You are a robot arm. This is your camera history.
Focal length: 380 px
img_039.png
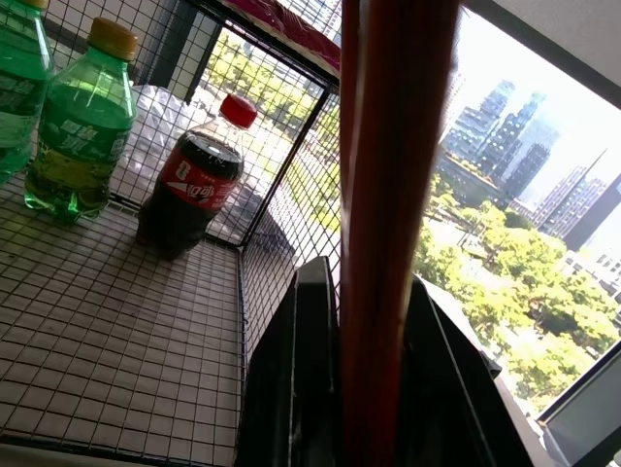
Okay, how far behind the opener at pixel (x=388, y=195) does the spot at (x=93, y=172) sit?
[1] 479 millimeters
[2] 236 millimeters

2

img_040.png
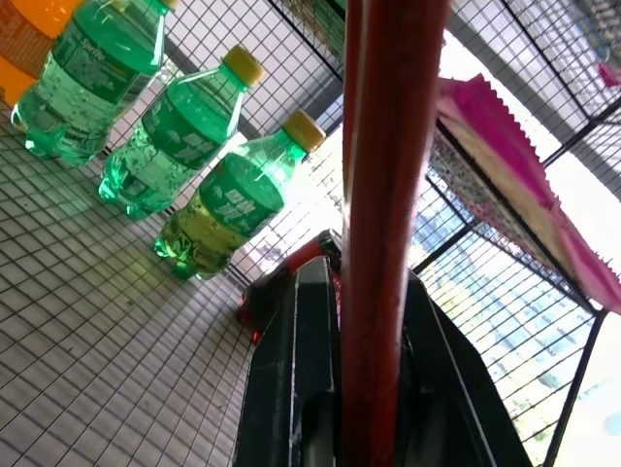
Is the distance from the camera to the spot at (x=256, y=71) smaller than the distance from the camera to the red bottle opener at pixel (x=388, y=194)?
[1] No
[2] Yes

1

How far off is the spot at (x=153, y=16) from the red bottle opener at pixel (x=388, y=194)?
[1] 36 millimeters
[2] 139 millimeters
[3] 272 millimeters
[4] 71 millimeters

3

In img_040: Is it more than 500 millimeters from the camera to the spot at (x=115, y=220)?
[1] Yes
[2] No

2

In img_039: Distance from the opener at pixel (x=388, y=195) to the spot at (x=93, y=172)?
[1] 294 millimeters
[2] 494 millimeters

1

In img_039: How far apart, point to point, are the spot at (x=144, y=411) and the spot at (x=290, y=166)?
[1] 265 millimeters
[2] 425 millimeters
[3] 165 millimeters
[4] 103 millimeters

1

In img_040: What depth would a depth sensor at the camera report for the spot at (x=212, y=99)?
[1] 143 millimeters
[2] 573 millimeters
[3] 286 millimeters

3

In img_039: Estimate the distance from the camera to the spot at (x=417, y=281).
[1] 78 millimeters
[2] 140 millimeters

1

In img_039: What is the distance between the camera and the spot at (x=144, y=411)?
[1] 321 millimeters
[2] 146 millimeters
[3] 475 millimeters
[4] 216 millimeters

4

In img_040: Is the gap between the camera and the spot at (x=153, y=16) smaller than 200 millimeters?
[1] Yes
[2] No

2

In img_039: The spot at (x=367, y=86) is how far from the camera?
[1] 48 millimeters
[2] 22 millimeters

1

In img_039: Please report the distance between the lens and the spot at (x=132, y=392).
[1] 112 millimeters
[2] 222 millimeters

2

